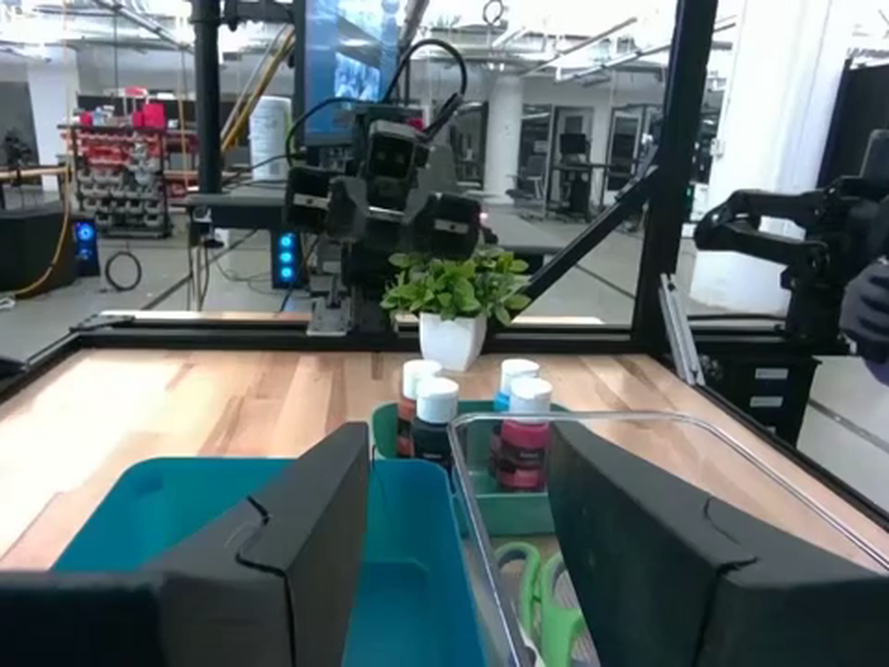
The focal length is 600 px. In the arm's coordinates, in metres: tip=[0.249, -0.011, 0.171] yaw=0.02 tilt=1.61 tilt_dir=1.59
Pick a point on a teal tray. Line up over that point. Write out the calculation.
Teal tray: pixel (517, 512)
Where the gripper would land: below the picture
Offset right in the picture ≈ 0.066 m
Offset up in the picture ≈ 0.236 m
Picture right, in the arm's axes = (cos(yaw), sin(yaw)) = (cos(0.02), sin(0.02)) = (1.000, 0.020)
Picture up, in the arm's axes = (-sin(yaw), cos(yaw)) = (-0.020, 1.000)
Move = offset right × picture right + offset up × picture up = 0.066 × (1.000, 0.020) + 0.236 × (-0.020, 1.000) = (0.061, 0.237) m
Target = tip + move = (0.249, -0.011) + (0.061, 0.237) = (0.310, 0.226) m
Distance to move = √(0.061² + 0.237²) = 0.245 m
Already lined up (within 0.02 m)? 0.245 ≥ 0.02, so no
